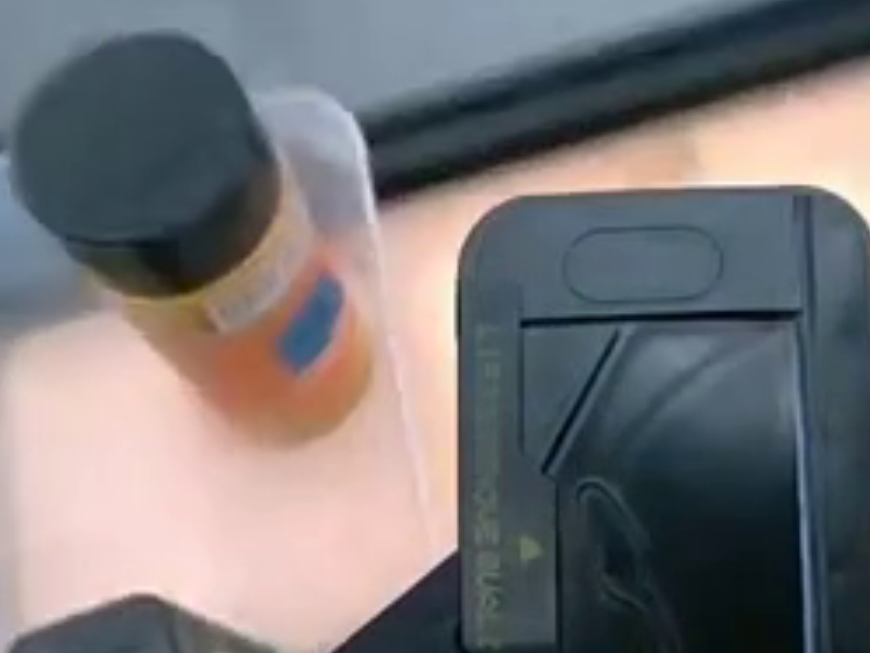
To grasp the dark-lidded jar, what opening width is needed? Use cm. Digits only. 4.2
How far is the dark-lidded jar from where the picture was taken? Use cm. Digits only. 19.8
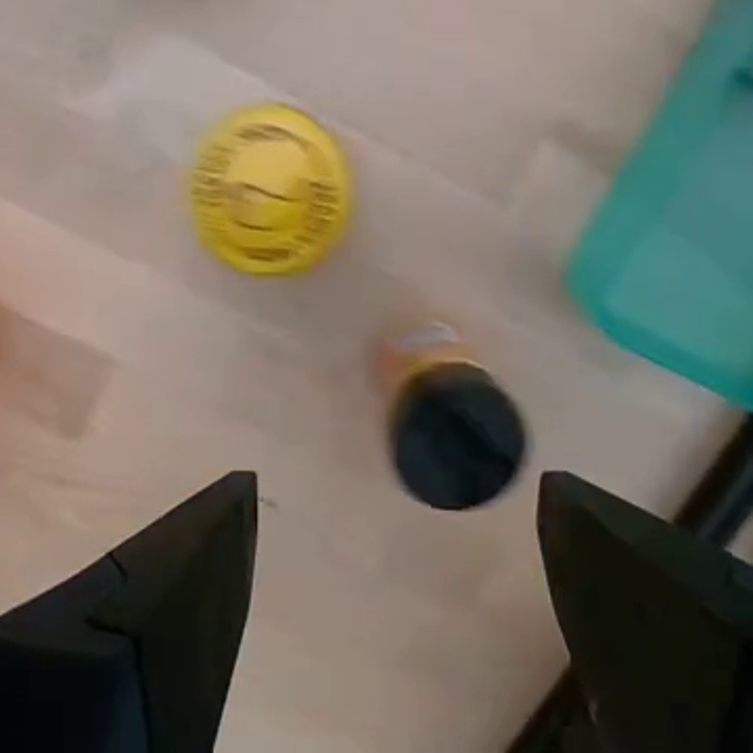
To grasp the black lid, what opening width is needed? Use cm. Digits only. 4.1
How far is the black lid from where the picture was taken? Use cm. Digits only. 21.0
